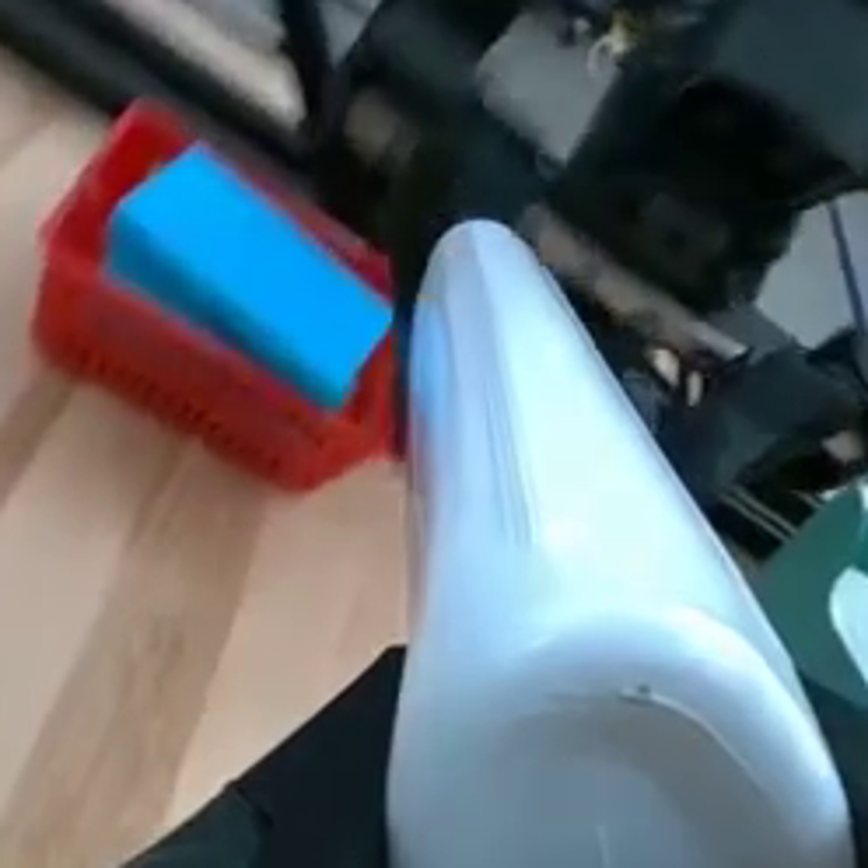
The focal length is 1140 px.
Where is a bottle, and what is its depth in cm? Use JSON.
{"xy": [617, 803], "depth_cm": 7.3}
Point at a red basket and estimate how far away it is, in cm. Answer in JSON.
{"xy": [113, 341], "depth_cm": 42.5}
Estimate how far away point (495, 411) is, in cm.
12.2
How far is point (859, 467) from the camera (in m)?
0.336
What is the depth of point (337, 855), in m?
0.068
